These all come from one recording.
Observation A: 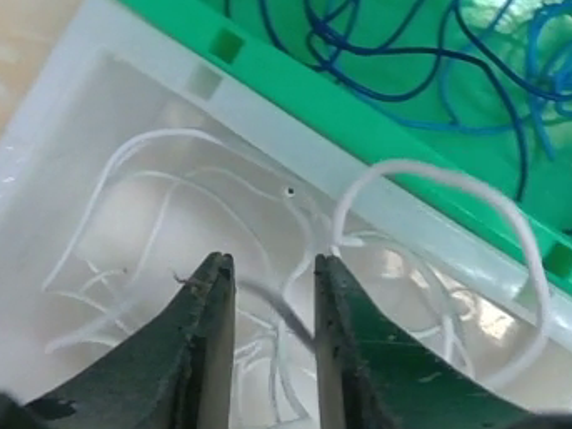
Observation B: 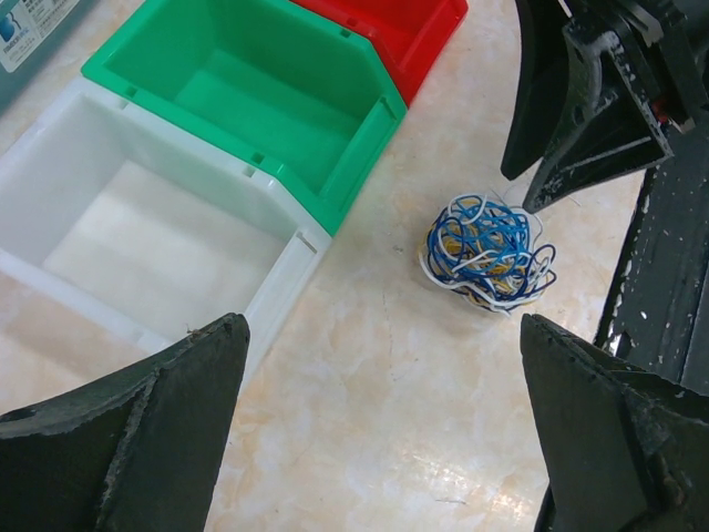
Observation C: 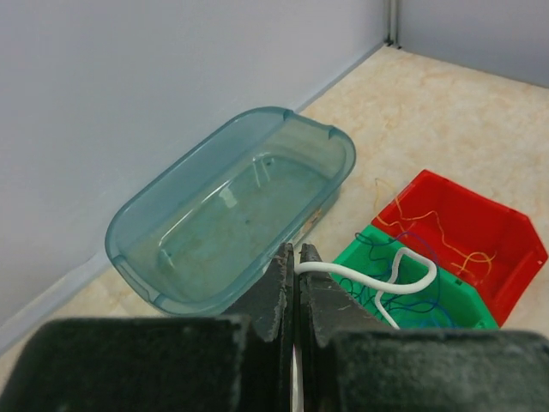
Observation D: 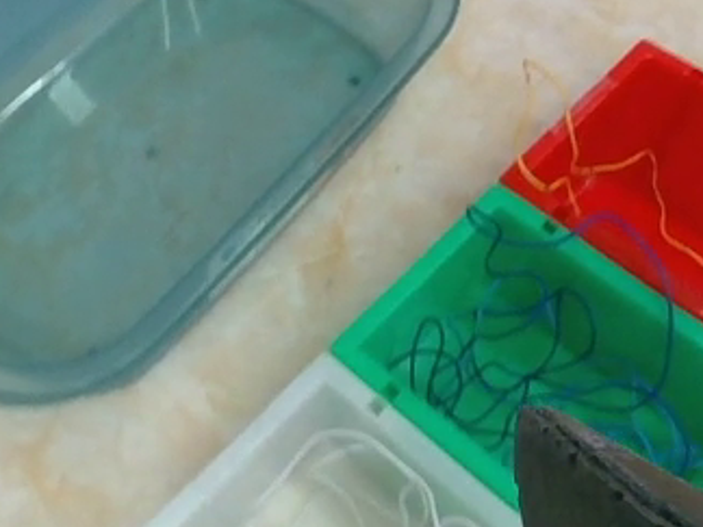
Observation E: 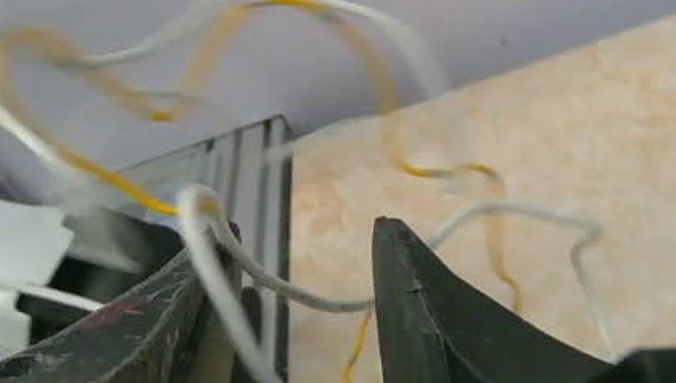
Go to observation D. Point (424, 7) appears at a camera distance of 523 millimeters.
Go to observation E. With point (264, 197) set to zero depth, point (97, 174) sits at 98 millimeters.
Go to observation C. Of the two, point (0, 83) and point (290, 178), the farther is point (290, 178).
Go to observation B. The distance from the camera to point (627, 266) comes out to 373 millimeters.
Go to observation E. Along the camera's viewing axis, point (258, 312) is 470 millimeters out.
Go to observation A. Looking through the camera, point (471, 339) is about 229 millimeters away.
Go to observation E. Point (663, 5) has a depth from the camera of 580 millimeters.
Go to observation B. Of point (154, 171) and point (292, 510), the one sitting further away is point (154, 171).
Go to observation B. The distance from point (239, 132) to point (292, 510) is 276 millimeters.
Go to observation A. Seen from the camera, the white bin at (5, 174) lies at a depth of 169 millimeters.
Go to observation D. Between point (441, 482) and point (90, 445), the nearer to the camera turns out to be point (441, 482).
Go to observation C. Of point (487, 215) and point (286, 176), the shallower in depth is point (487, 215).
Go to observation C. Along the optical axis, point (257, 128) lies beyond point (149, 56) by 137 millimeters.
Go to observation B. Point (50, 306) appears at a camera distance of 335 millimeters.
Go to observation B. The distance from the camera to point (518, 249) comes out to 305 millimeters.
